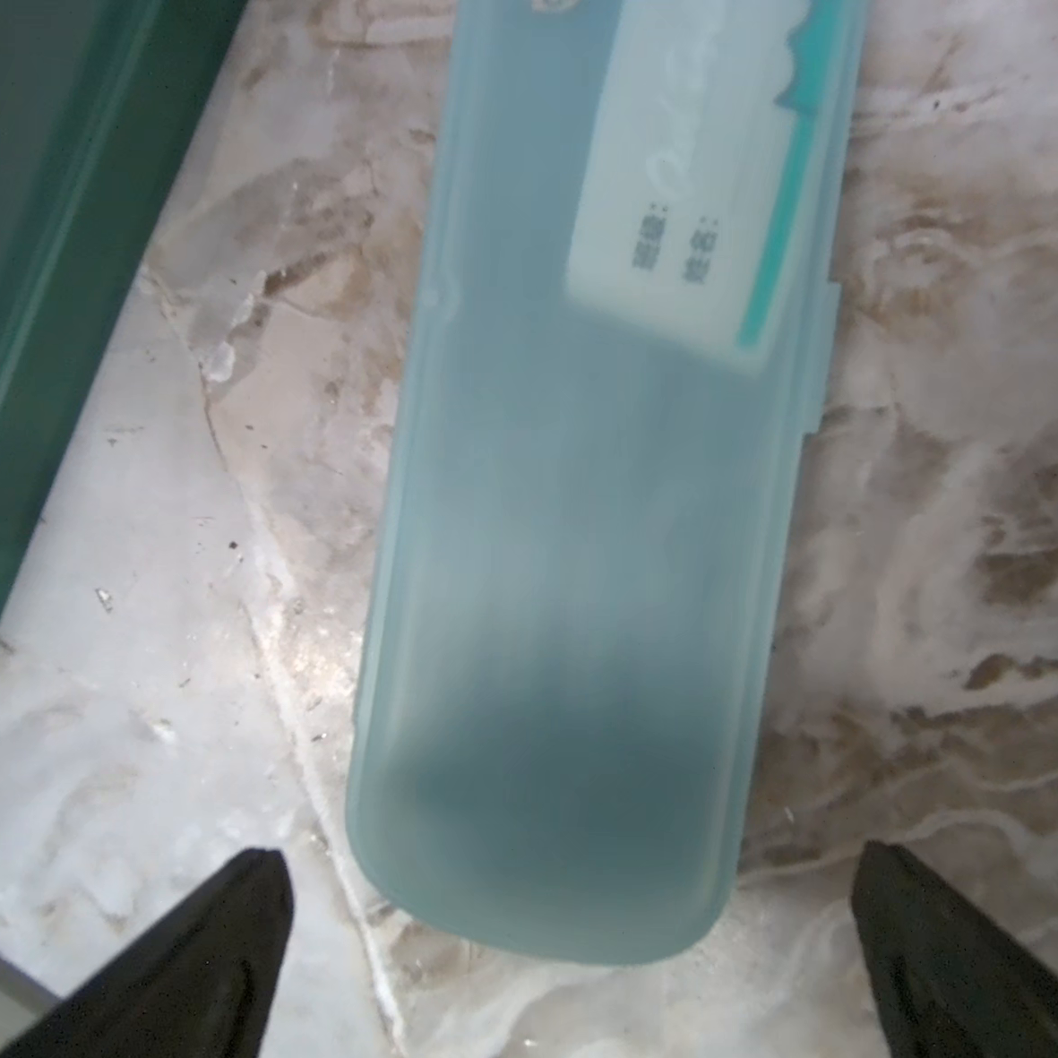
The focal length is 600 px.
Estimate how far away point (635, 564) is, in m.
0.11
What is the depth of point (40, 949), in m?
0.14
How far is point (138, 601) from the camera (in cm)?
13.5
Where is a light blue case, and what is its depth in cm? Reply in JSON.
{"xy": [567, 558], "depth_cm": 11.2}
